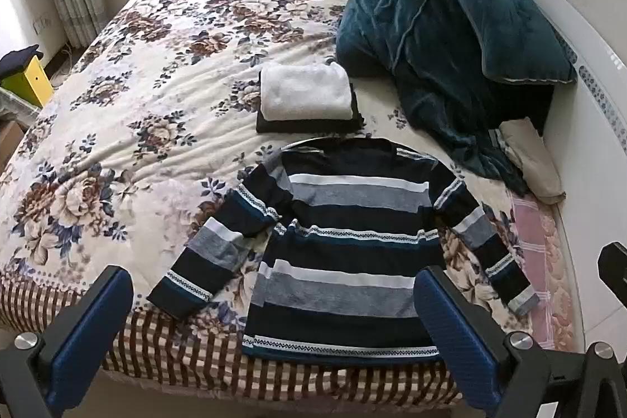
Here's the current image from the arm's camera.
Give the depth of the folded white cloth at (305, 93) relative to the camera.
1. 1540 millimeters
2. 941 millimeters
2
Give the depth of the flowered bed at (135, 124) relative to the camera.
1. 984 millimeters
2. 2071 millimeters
1
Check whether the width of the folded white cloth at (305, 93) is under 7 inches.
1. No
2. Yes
1
